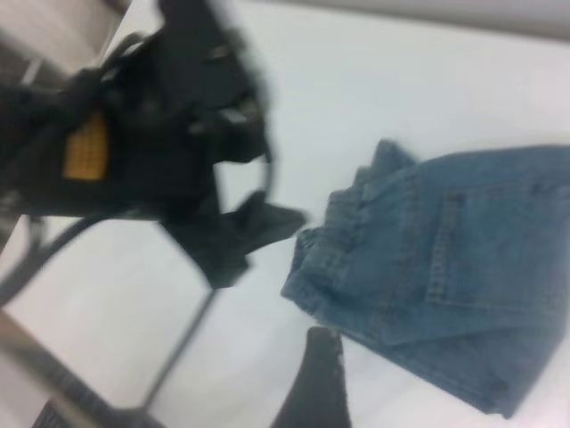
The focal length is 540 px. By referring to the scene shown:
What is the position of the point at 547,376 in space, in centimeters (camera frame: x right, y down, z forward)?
(25.2, 14.9, 51.6)

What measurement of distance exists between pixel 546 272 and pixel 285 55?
1.563 feet

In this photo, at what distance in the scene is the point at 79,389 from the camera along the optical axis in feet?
2.610

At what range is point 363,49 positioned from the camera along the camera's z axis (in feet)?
2.414

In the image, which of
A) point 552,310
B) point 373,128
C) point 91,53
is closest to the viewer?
point 552,310

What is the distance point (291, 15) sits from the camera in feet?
2.693

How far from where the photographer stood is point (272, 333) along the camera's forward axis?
66.9cm

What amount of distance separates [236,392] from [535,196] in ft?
1.330

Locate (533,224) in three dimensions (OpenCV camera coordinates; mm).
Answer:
(242, 5, 524)

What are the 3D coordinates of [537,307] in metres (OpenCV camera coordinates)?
(0.238, 0.082, 0.506)

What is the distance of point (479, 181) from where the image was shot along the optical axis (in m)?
0.561

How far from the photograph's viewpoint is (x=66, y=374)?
2.691 feet

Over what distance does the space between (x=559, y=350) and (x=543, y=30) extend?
36.4cm

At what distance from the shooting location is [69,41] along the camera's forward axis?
100.3 cm

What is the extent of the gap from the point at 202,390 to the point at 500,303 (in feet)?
1.241

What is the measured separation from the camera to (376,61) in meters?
0.720

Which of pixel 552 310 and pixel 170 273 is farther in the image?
pixel 170 273

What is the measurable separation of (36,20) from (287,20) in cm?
44.9

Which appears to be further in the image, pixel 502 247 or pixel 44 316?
pixel 44 316

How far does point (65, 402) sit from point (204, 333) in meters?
0.251

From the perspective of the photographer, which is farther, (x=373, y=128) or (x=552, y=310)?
(x=373, y=128)

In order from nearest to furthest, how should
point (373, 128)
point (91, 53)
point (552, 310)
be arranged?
point (552, 310), point (373, 128), point (91, 53)

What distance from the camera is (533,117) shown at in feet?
1.951
